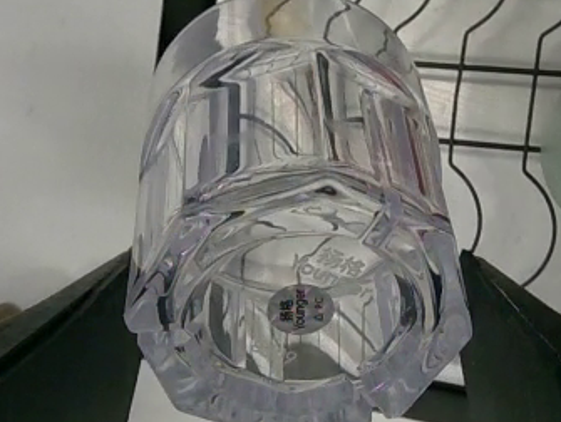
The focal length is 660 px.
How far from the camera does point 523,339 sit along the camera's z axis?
0.312ft

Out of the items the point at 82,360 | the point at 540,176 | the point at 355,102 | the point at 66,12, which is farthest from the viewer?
the point at 66,12

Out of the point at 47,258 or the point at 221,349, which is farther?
the point at 47,258

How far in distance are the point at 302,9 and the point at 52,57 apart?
31.6cm

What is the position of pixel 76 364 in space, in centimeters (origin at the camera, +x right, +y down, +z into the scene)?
(-3.3, 2.5, 10.9)

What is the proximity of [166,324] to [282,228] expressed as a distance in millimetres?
28

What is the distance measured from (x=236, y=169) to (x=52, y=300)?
39 millimetres

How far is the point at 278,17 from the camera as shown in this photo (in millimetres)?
158

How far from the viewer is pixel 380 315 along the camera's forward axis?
0.13 meters

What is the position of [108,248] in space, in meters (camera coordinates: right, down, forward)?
(-0.109, 0.024, 0.427)

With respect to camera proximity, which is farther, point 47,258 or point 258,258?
point 47,258

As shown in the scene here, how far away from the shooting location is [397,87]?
0.14m

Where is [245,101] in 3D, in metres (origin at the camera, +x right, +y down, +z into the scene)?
(-0.007, -0.022, 0.133)

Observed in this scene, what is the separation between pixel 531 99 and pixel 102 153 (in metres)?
0.26

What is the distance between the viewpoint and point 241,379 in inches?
5.14

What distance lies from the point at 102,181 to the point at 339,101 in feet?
1.05

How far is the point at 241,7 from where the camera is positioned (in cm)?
16.3

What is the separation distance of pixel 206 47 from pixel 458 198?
219 millimetres

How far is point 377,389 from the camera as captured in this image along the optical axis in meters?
0.13

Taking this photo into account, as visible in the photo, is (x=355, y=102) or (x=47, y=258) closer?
(x=355, y=102)

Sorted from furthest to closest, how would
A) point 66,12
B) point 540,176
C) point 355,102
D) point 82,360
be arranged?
point 66,12 → point 540,176 → point 355,102 → point 82,360

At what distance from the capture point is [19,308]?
45.6cm

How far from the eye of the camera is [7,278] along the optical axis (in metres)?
0.46
